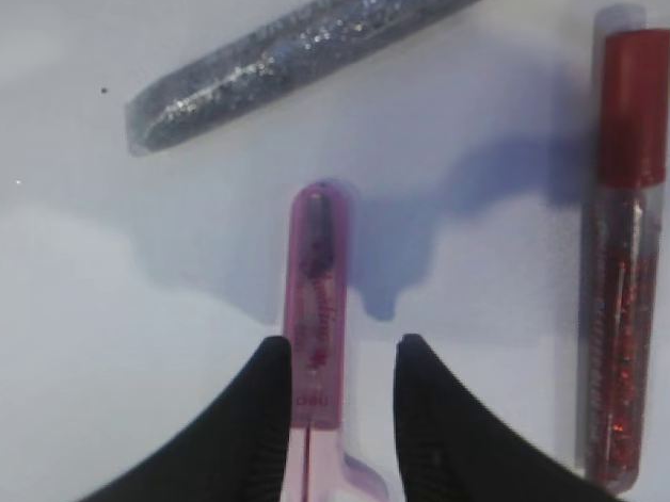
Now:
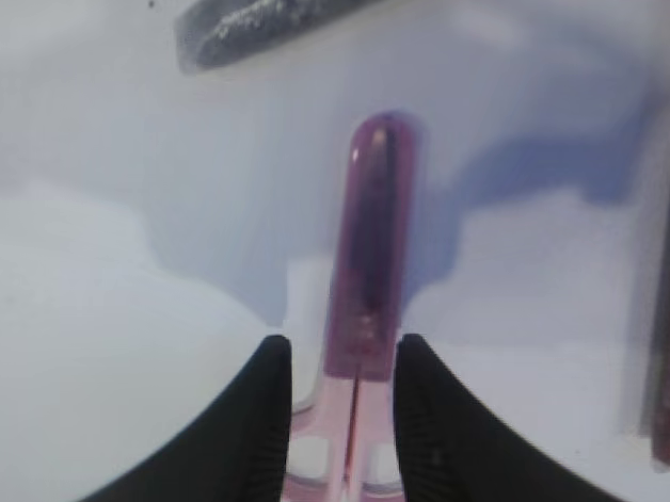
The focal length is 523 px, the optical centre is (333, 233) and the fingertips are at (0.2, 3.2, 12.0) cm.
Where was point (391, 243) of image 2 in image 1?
[332, 298]
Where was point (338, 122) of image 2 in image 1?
[278, 190]
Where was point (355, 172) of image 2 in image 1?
[296, 234]
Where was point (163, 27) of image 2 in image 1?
[116, 112]
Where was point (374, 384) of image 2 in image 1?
[324, 433]
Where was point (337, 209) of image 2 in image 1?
[283, 269]
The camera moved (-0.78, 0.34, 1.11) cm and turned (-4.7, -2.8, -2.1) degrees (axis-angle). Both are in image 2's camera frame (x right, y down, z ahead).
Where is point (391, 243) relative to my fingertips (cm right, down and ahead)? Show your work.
Same point in image 1: (332, 298)
Lens distortion: small
Corrected for the turn = (332, 298) rotated by (4.7, 2.8, 2.1) degrees = (356, 255)
Disparity in x = 356 - 391 = -35 px
Pixels from centre = 356 - 333 = 23 px
Depth = (focal length * move right - pixels from centre * move ahead) / disparity = (523 * (-0.78) - 23 * 1.11) / (-35) = (-407.94 - 25.53) / (-35) = -433.47 / (-35) = 12.4 cm
Right of the camera = (x - centre x) * depth / focal length = (391 - 333) * 12.4 / 523 = 1.4 cm
Down from the camera = (y - centre y) * depth / focal length = (243 - 233) * 12.4 / 523 = 0.2 cm
Offset = (right, down, depth) - fingertips = (1.4, 0.2, 12.4) - (0.2, 3.2, 12.0) = (1.2, -3.0, 0.4) cm
Between the fingers? no
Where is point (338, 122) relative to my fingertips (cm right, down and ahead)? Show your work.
Same point in image 1: (278, 190)
Lens distortion: small
Corrected for the turn = (278, 190) rotated by (4.7, 2.8, 2.1) degrees = (306, 145)
Disparity in x = 306 - 338 = -32 px
Pixels from centre = 306 - 333 = -27 px
Depth = (focal length * move right - pixels from centre * move ahead) / disparity = (523 * (-0.78) - (-27) * 1.11) / (-32) = (-407.94 - (-29.97)) / (-32) = -377.97 / (-32) = 11.8 cm
Right of the camera = (x - centre x) * depth / focal length = (338 - 333) * 11.8 / 523 = 0.1 cm
Down from the camera = (y - centre y) * depth / focal length = (122 - 233) * 11.8 / 523 = -2.5 cm
Offset = (right, down, depth) - fingertips = (0.1, -2.5, 11.8) - (0.2, 3.2, 12.0) = (-0.1, -5.7, -0.2) cm
Between the fingers? no
